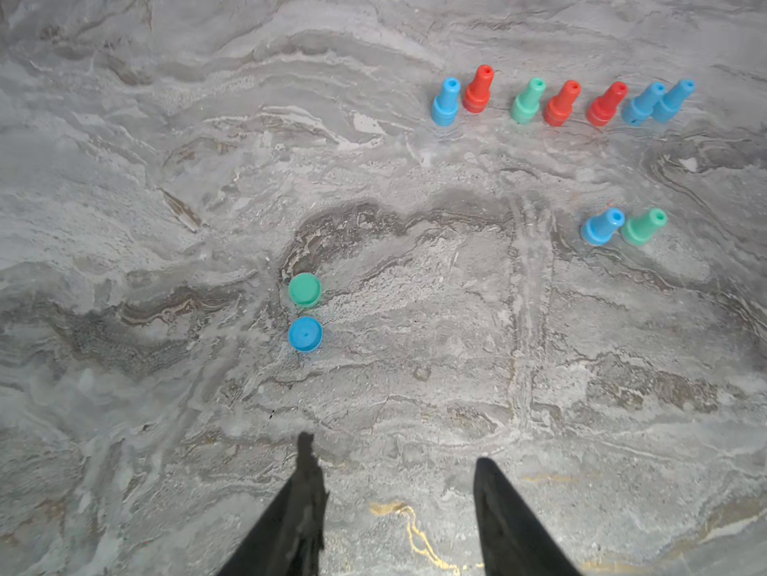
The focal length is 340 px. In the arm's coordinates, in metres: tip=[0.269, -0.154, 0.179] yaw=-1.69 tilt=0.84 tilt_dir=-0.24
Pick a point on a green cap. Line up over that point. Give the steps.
Green cap: pixel (305, 290)
Where the gripper would land: (369, 444)
Gap right in the image ~ -0.056 m
Gap up in the image ~ 0.109 m
Image right, in the arm's axes = (cos(yaw), sin(yaw)) = (cos(-1.69), sin(-1.69)) = (-0.119, -0.993)
Image up, in the arm's axes = (-sin(yaw), cos(yaw)) = (0.993, -0.119)
Move = gap right * image right + gap up * image up = -0.056 * (-0.119, -0.993) + 0.109 * (0.993, -0.119) = (0.115, 0.043) m
New position = tip + move = (0.269, -0.154) + (0.115, 0.043) = (0.384, -0.111) m
Distance to move = sqrt(0.115**2 + 0.043**2) = 0.123 m
Lined up before moving (within 0.02 m)? 0.123 >= 0.02, so no
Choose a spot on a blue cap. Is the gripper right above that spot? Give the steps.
Blue cap: pixel (305, 333)
Where the gripper would land: (369, 444)
Gap right in the image ~ -0.053 m
Gap up in the image ~ 0.075 m
Image right, in the arm's axes = (cos(yaw), sin(yaw)) = (cos(-1.69), sin(-1.69)) = (-0.119, -0.993)
Image up, in the arm's axes = (-sin(yaw), cos(yaw)) = (0.993, -0.119)
Move = gap right * image right + gap up * image up = -0.053 * (-0.119, -0.993) + 0.075 * (0.993, -0.119) = (0.081, 0.044) m
New position = tip + move = (0.269, -0.154) + (0.081, 0.044) = (0.350, -0.110) m
Distance to move = sqrt(0.081**2 + 0.044**2) = 0.092 m
Lined up (within 0.02 m)? 0.092 >= 0.02, so no
